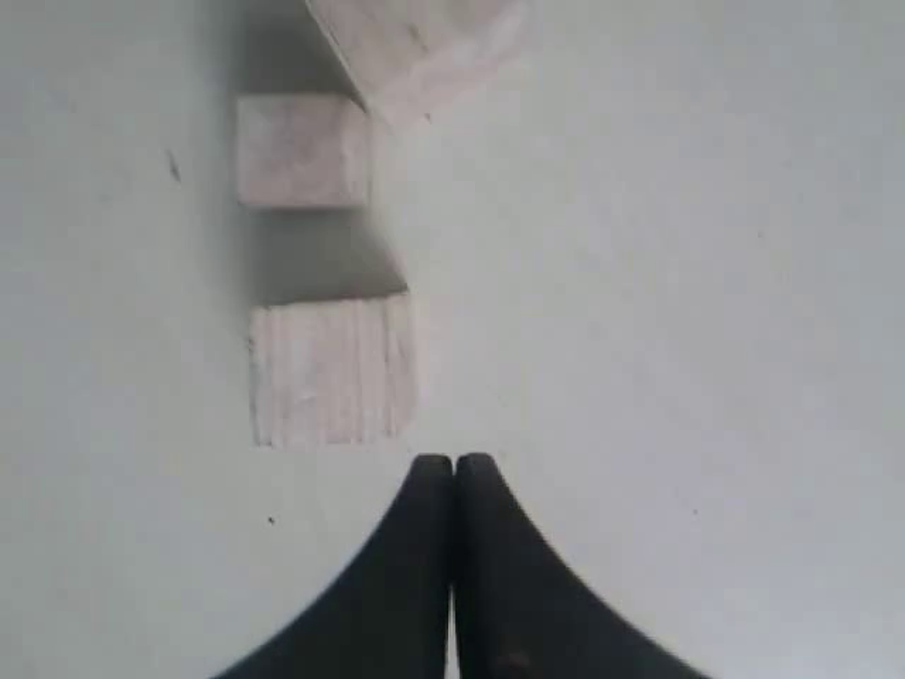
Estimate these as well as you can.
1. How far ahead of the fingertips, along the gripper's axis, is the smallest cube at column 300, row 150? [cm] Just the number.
14.4
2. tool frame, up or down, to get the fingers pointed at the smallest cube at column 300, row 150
up
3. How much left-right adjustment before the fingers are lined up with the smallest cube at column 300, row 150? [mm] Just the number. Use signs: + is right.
-50
